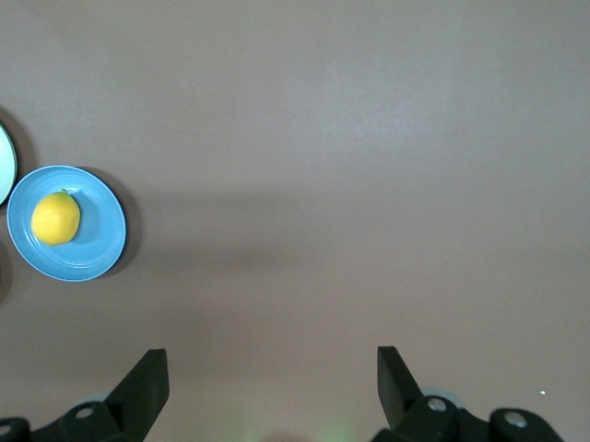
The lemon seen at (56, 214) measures 8 cm across.
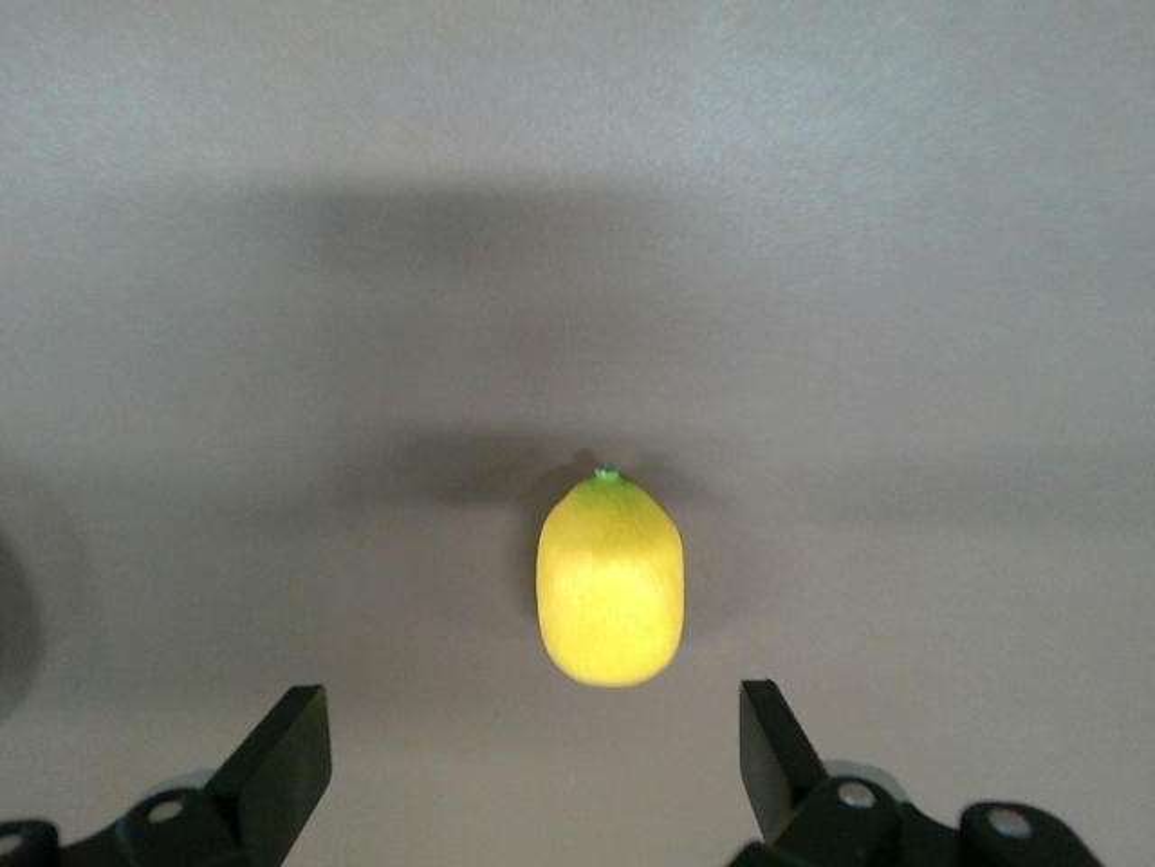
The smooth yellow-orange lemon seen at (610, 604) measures 5 cm across.
